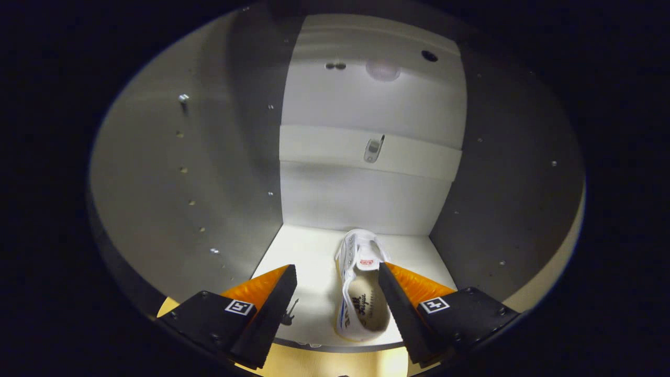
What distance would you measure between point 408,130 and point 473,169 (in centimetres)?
14.3

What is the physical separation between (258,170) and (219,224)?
0.364ft

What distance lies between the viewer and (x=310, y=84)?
23.7 centimetres

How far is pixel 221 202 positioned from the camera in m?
0.152

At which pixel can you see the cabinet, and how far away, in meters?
[366,199], 0.326 meters

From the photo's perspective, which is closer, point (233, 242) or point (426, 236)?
point (233, 242)

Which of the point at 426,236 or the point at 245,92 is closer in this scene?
the point at 245,92

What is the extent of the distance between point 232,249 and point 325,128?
0.830 feet

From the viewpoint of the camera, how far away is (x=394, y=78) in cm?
22.2

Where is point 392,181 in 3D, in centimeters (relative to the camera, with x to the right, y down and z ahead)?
(9.8, -3.0, 30.5)

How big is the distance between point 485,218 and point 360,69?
0.345 m

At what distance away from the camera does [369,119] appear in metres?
0.260

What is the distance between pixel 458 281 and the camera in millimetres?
206

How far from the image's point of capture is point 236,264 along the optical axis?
0.180 metres

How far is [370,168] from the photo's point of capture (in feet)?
0.976

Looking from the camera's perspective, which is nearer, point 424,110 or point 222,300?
point 222,300

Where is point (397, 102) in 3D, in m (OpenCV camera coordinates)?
(0.100, -0.184, 0.243)

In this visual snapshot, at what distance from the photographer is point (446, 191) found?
30.5 centimetres
